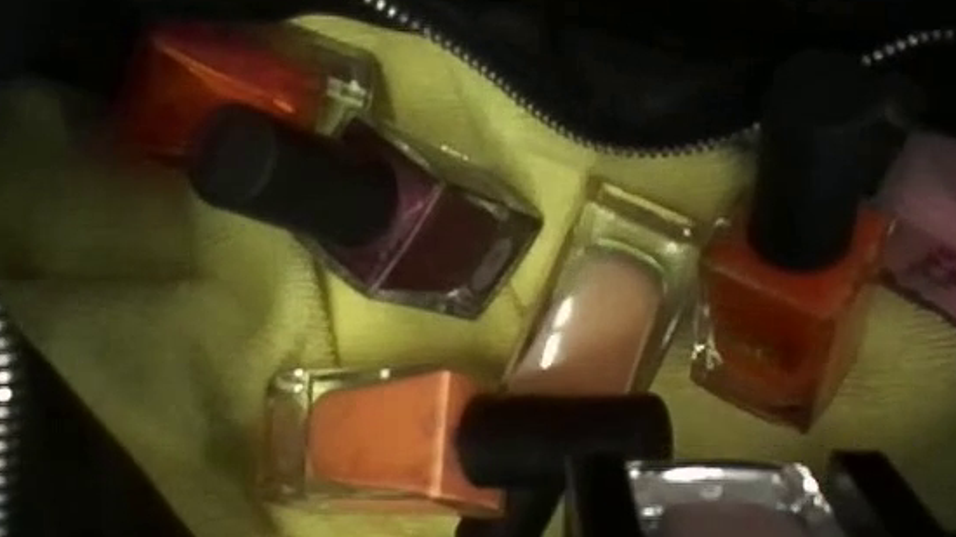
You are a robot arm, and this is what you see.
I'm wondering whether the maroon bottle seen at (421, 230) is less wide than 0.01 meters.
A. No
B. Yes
A
